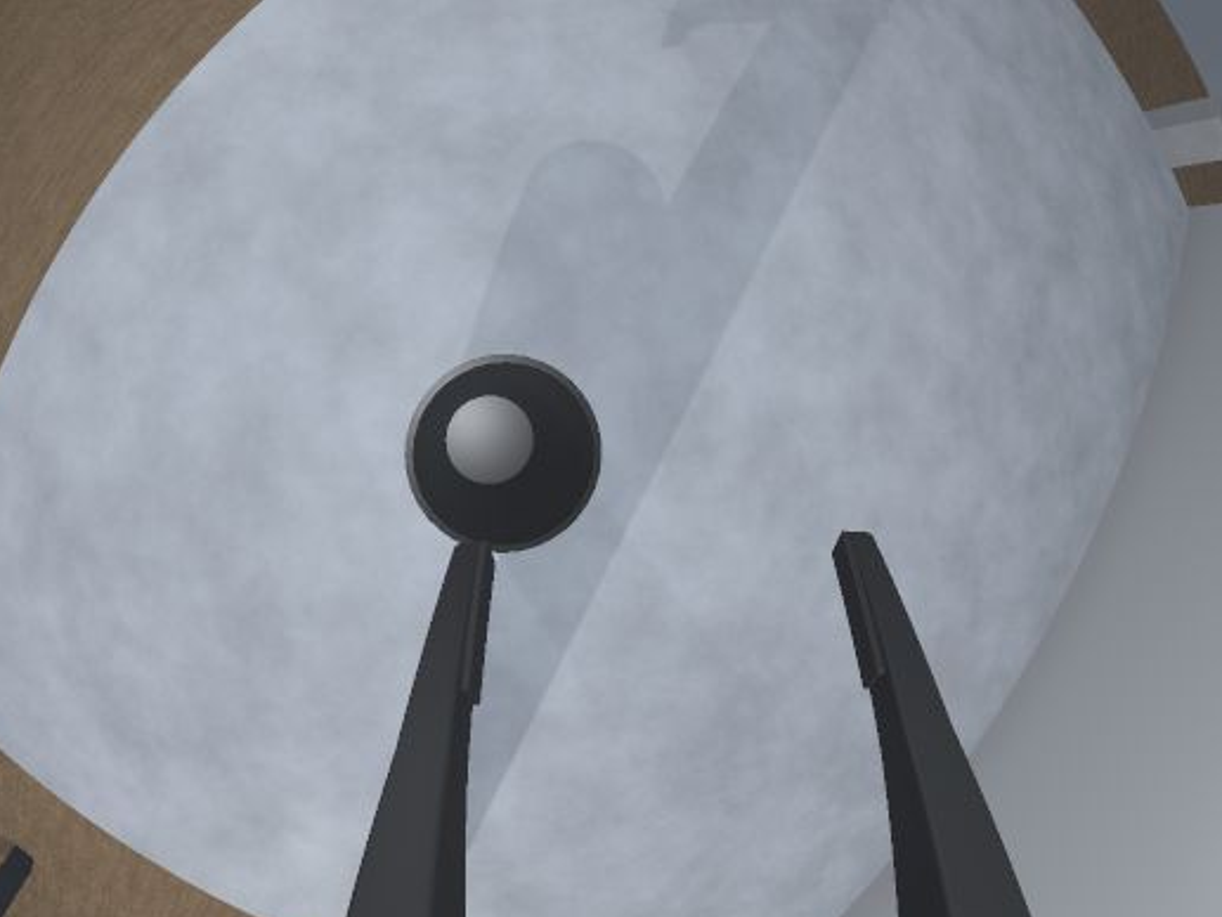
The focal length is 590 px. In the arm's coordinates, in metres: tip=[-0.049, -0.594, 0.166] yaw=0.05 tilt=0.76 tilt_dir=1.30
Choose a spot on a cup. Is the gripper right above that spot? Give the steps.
Cup: at (502, 452)
Spot straight below the gripper: (558, 475)
Error right in the image: about -0.021 m
Error up in the image: about 0.006 m
Image right, in the arm's axes = (cos(yaw), sin(yaw)) = (cos(0.05), sin(0.05)) = (0.999, 0.050)
Image up, in the arm's axes = (-sin(yaw), cos(yaw)) = (-0.050, 0.999)
Move = error right * image right + error up * image up = -0.021 * (0.999, 0.050) + 0.006 * (-0.050, 0.999) = (-0.021, 0.005) m
Goal = tip + move = (-0.049, -0.594) + (-0.021, 0.005) = (-0.070, -0.589) m
Distance to move = sqrt((-0.021)^2 + 0.005^2) = 0.022 m
Lined up (within 0.02 m)? 0.022 >= 0.02, so no
